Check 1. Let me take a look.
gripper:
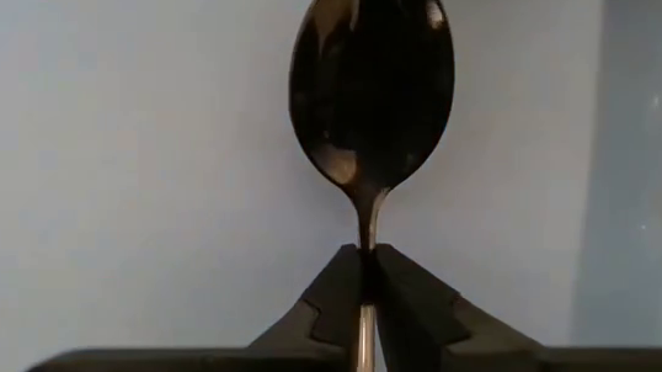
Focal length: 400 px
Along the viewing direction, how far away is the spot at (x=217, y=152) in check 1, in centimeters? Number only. 12.5
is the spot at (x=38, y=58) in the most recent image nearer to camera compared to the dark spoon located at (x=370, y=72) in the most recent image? no
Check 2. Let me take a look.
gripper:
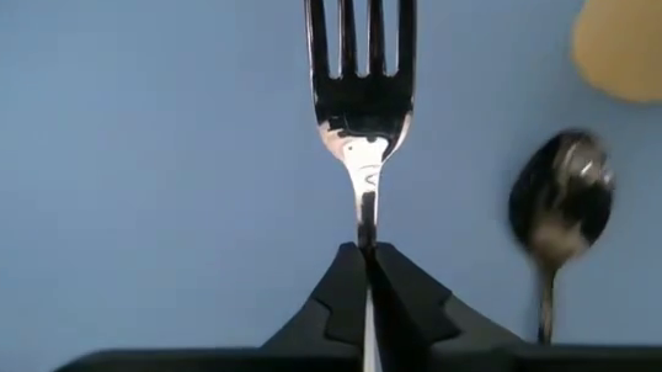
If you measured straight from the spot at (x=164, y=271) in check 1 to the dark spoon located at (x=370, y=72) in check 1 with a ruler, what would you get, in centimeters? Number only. 8.7
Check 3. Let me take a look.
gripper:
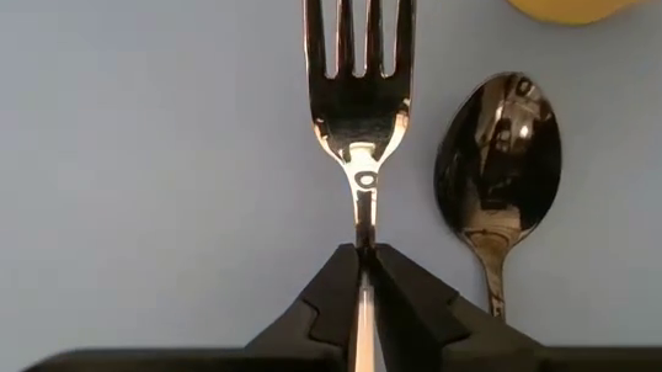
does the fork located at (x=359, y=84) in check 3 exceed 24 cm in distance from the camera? no
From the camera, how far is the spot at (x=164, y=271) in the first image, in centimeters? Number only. 12.4
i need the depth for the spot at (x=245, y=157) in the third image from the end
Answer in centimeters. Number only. 12.5
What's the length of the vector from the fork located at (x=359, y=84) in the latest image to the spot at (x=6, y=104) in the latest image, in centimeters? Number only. 13.7
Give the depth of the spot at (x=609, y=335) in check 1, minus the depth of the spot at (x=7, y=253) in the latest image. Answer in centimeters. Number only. -2.8
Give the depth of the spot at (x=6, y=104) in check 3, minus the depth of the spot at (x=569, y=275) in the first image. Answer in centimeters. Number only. 2.3
